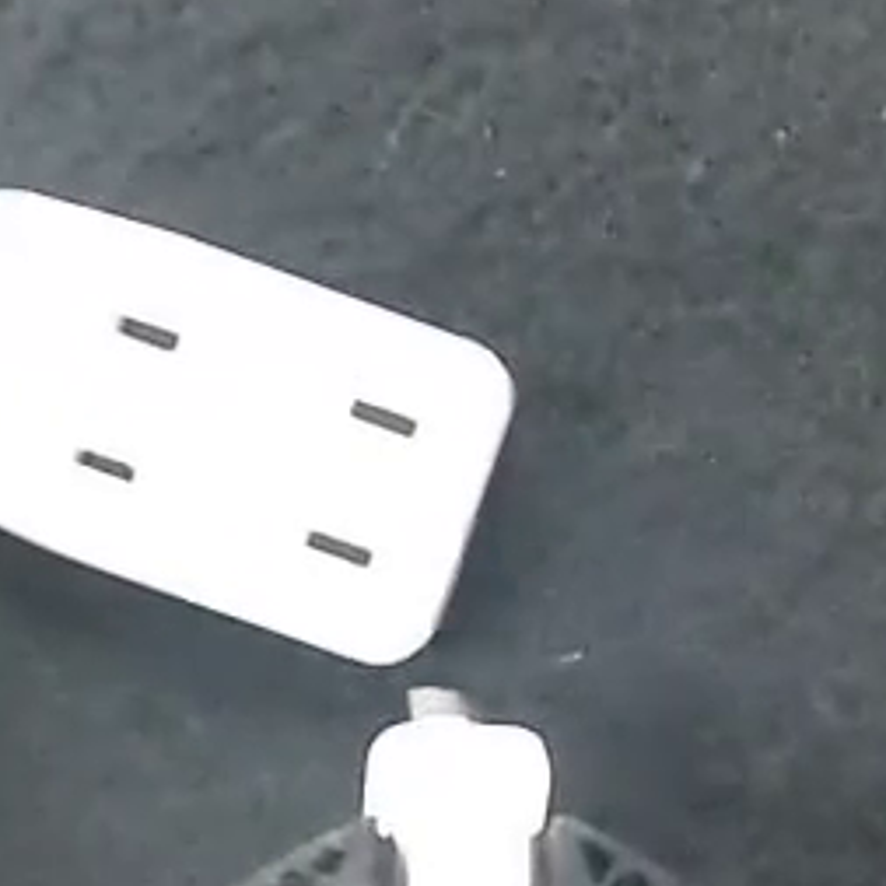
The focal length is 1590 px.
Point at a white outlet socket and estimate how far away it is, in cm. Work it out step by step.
Location: (197, 474)
Edge pixels: (116, 577), (233, 258)
Span in pixels = √((233 - 116)² + (577 - 258)²) = 340 px
Real span ≈ 3.0 cm
Depth = focal length · real span / span in pixels = 1590 · 3.0 / 340 = 14.0 cm
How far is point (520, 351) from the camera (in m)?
0.15
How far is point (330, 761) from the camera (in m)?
0.16
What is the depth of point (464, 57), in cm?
15.1
